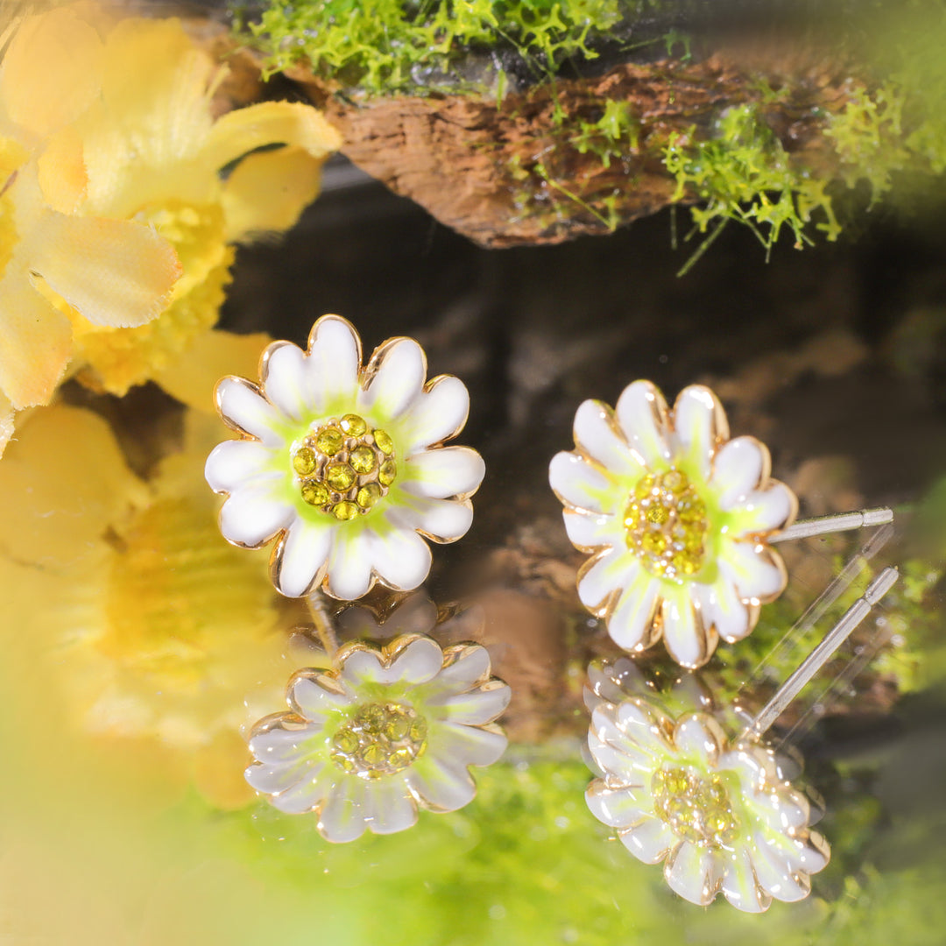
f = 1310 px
the white flower at (671,520) span across (inches): 0.5
